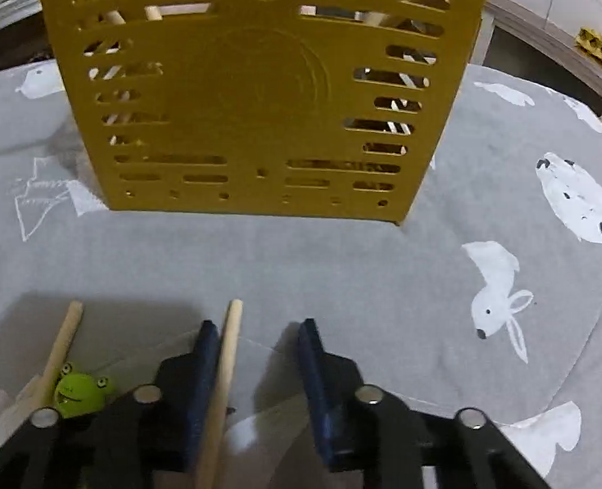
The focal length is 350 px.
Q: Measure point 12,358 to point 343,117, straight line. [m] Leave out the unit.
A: 0.167
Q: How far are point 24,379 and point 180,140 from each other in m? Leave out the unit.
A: 0.118
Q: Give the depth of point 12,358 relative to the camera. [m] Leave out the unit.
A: 0.102
